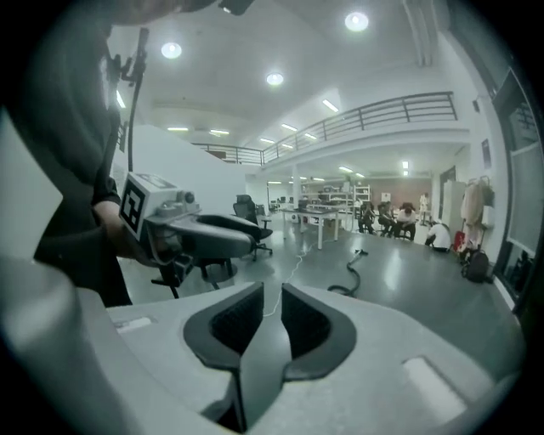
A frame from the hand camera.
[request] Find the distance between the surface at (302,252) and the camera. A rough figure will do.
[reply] 2.07 metres.
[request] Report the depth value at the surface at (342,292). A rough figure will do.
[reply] 1.05 metres.
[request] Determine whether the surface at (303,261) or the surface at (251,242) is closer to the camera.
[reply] The surface at (251,242).
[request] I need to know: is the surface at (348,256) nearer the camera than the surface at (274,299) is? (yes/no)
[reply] No.
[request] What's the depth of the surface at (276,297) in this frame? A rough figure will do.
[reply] 1.12 metres.
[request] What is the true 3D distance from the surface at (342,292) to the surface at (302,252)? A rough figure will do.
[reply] 1.05 metres.
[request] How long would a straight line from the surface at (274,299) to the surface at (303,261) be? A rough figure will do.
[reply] 0.83 metres.
